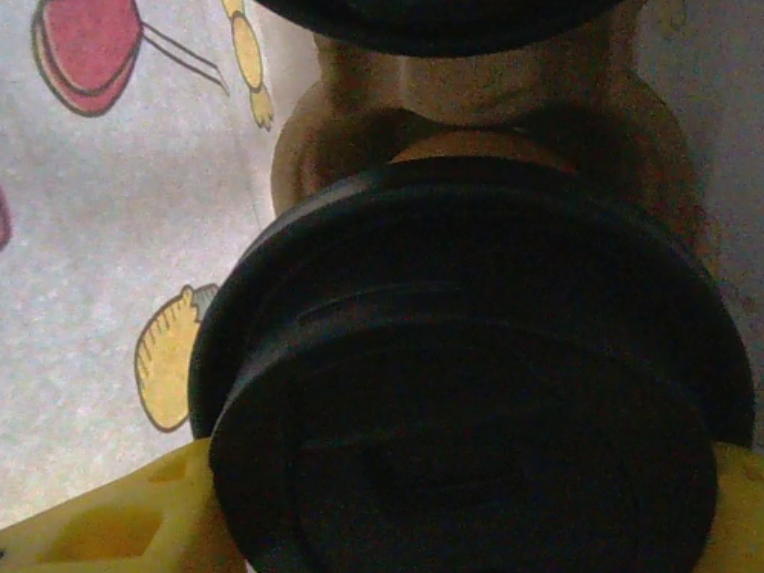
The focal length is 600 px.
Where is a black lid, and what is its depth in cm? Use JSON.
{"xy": [467, 376], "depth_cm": 6.9}
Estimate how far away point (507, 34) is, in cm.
7.2
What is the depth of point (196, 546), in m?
0.072
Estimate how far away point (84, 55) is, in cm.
10.0
